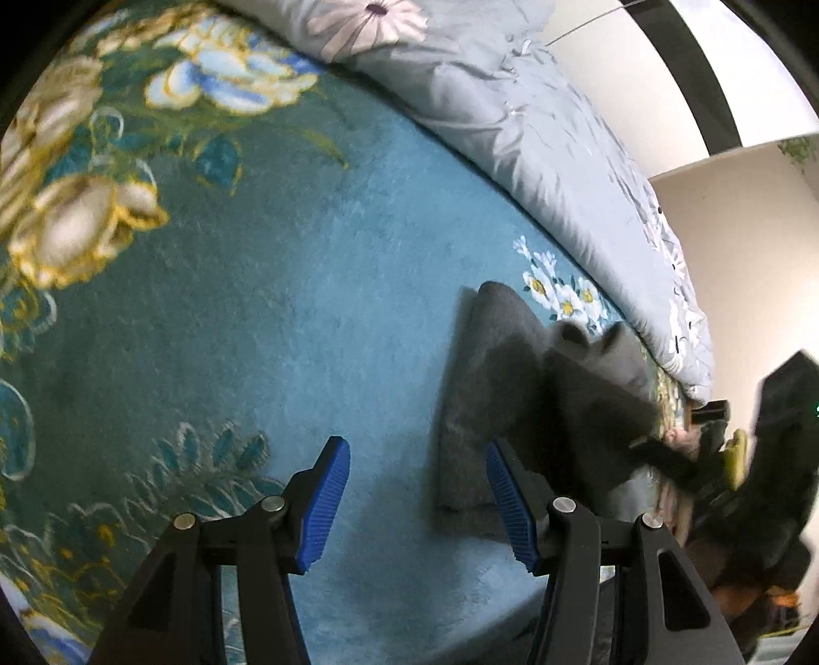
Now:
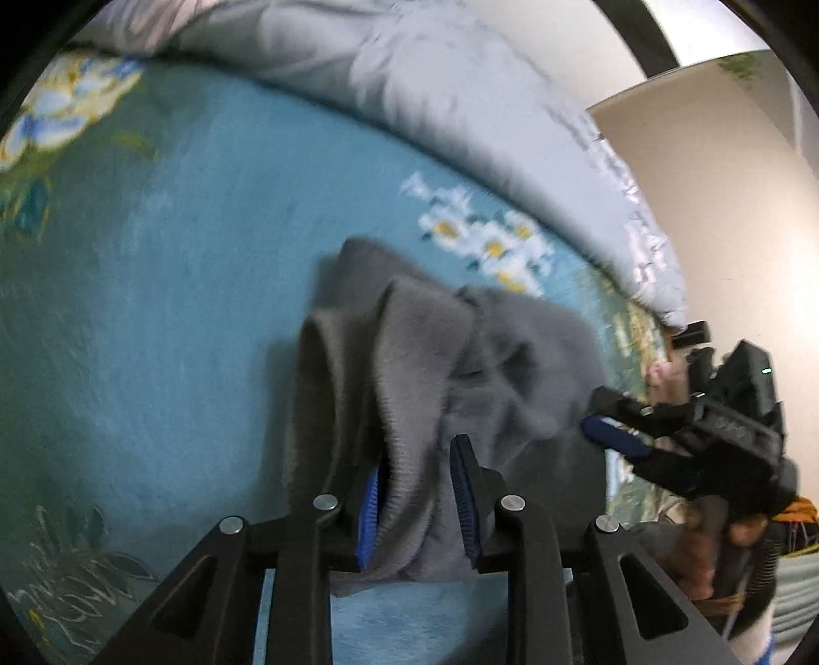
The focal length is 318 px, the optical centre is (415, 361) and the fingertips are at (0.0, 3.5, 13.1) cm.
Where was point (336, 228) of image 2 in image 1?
[474, 269]
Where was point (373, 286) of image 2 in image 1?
[507, 318]
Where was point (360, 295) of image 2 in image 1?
[499, 323]
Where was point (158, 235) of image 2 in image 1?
[353, 235]
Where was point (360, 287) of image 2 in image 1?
[499, 318]
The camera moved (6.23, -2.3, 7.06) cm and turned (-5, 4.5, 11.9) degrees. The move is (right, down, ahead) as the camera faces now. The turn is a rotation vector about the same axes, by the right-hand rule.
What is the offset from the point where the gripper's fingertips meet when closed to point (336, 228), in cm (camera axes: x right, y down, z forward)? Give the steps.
Match in image 1: (474, 269)
Lens distortion: too large to triangulate
Depth by eye ≈ 18.8 cm
Right of the camera ≈ -5.1 cm
Down from the camera ≈ -8.6 cm
Offset = (right, down, depth) - fingertips = (-5.1, -8.6, 18.8) - (0.0, 3.5, 13.1) = (-5.1, -12.1, 5.7) cm
Would the fingertips close on that exact spot? no
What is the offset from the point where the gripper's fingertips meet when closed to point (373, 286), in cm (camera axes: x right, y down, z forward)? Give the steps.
Match in image 1: (507, 318)
Lens distortion: small
With the camera's turn undone = (507, 318) rotated by (5, -4.5, -11.9) degrees = (468, 275)
Disparity in x = 468 - 373 = 95 px
Pixels from centre = 468 - 415 = 53 px
Depth = (focal length × move right - pixels from centre × move ahead) / disparity = (318 × 6.23 - 53 × 7.06) / 95 = (1981.14 - 374.18) / 95 = 1606.96 / 95 = 16.9 cm
Right of the camera = (x - centre x) × depth / focal length = (373 - 415) × 16.9 / 318 = -2.2 cm
Down from the camera = (y - centre y) × depth / focal length = (286 - 361) × 16.9 / 318 = -4.0 cm
Offset = (right, down, depth) - fingertips = (-2.2, -4.0, 16.9) - (0.0, 3.5, 13.1) = (-2.2, -7.5, 3.8) cm
Would the fingertips close on that exact spot? no
